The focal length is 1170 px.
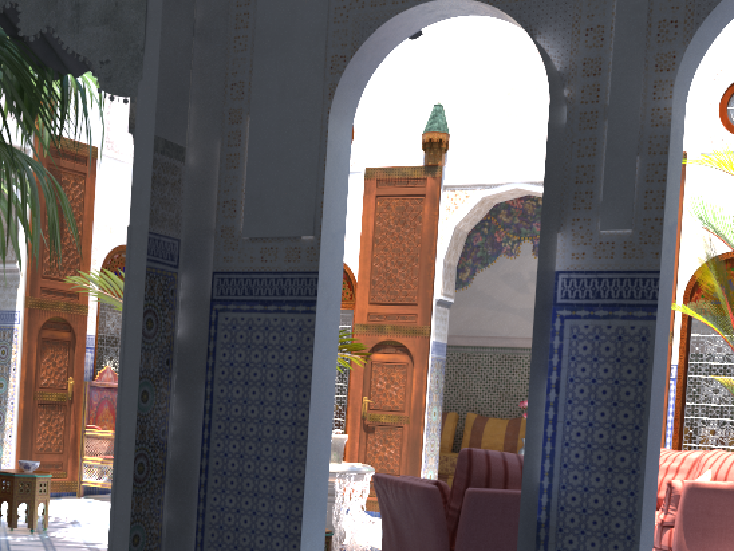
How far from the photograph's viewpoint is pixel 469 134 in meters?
8.52

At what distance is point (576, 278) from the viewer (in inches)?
128

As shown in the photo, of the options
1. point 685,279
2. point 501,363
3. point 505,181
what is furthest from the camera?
point 501,363

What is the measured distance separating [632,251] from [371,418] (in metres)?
5.43

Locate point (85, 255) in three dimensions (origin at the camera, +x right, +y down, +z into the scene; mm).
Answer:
(-2012, -147, 8329)

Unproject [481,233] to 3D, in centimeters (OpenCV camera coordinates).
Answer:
(81, -28, 869)

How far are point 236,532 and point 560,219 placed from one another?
137 cm

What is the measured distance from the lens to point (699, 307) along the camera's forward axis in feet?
23.6

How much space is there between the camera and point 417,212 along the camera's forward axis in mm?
8544

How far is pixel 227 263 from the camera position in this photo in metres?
3.76

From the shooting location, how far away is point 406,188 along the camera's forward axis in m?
8.59

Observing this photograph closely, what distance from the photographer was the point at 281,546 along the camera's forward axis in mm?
3540

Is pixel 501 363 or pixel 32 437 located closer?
pixel 32 437

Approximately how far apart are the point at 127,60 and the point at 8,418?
478cm

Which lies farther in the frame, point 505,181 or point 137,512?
point 505,181

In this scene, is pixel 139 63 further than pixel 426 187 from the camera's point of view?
No

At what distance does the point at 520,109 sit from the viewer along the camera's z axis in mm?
8380

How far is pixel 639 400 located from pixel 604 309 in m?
0.26

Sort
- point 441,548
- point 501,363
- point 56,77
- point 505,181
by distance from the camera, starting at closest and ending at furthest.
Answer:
point 441,548
point 56,77
point 505,181
point 501,363

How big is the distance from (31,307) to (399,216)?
268 cm

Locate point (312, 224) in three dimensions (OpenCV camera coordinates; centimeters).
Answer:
(-17, -15, 363)

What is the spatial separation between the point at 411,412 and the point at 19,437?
275cm

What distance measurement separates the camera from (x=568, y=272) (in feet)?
10.7
